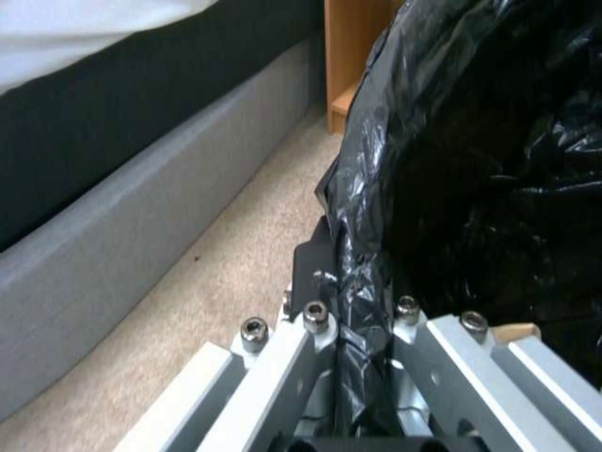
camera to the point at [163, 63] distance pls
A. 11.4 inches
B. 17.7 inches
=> B
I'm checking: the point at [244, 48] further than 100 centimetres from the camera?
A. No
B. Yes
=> A
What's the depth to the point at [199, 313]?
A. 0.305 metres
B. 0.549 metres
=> B
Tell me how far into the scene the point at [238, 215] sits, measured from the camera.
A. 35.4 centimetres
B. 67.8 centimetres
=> B
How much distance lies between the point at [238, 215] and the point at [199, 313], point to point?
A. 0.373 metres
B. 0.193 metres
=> B
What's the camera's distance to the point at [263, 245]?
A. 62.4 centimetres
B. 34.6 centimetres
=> A
